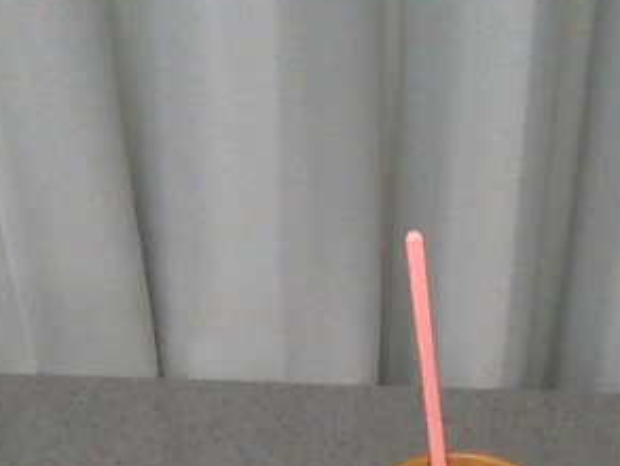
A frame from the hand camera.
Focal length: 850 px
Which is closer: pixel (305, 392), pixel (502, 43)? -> pixel (502, 43)
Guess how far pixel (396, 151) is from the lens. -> 0.601 m
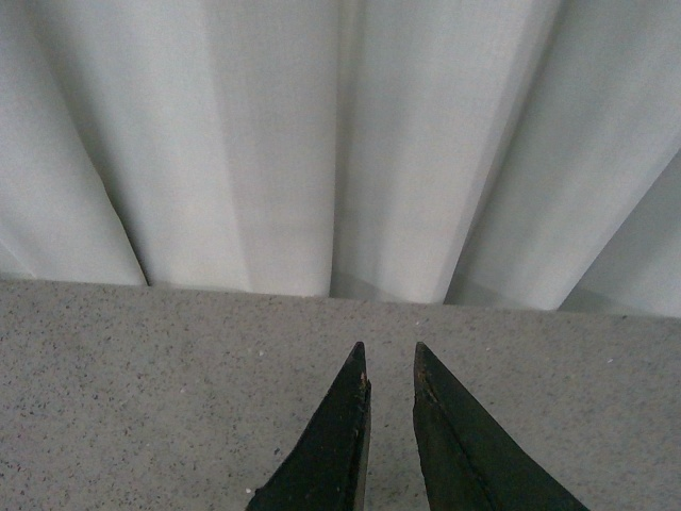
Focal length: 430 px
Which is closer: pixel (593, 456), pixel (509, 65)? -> pixel (509, 65)
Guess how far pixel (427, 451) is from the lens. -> 0.077 m
